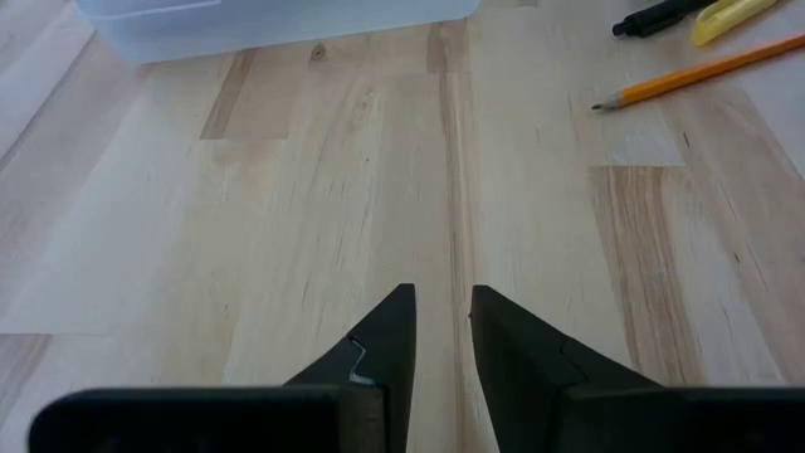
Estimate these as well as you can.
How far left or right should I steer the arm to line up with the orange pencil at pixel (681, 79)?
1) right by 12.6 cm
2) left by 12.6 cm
1
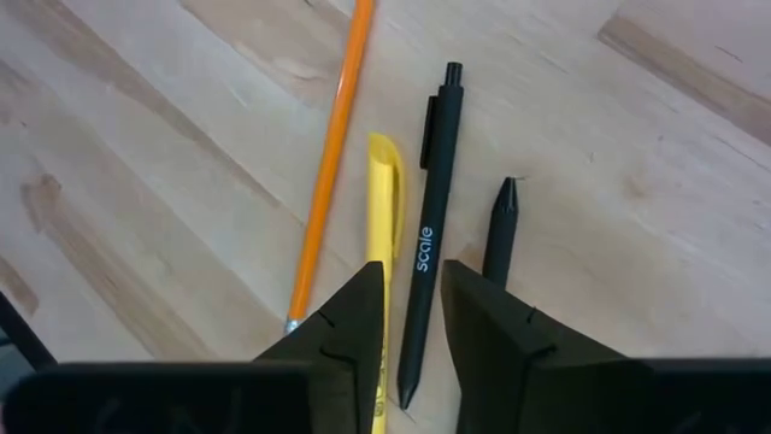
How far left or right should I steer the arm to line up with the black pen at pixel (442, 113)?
right by 1.2 cm
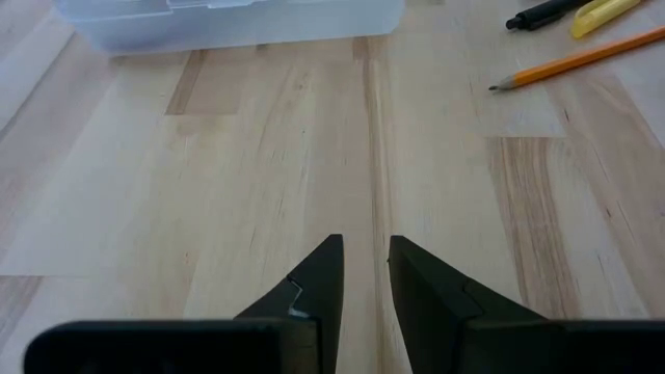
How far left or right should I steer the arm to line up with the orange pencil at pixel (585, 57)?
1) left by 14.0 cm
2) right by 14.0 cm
2
